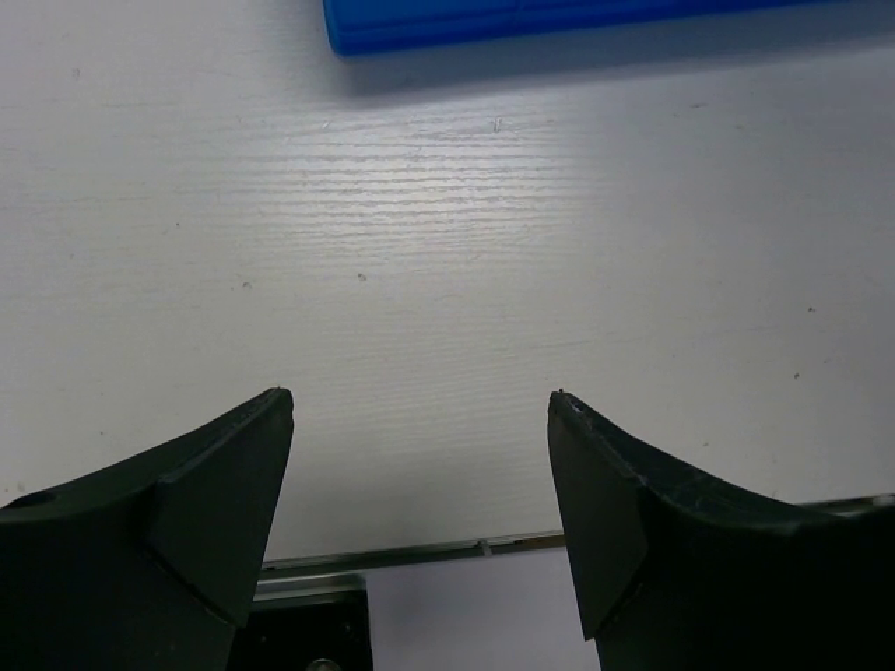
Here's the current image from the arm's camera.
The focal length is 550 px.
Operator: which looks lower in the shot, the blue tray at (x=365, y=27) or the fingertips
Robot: the fingertips
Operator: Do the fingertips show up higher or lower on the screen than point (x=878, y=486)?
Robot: higher
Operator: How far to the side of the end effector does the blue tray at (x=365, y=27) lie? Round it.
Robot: 3 centimeters to the left
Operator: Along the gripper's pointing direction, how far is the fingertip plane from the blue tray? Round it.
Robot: 17 centimeters
